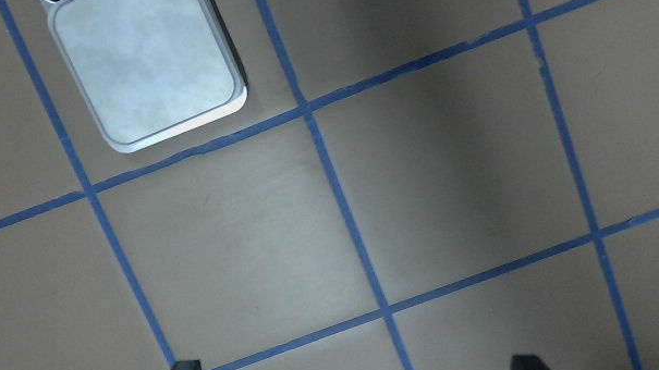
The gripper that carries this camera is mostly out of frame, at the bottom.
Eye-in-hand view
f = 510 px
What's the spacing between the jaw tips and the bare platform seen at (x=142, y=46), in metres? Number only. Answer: 0.398
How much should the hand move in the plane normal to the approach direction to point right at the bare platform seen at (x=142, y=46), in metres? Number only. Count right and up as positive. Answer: (-0.173, 0.153)
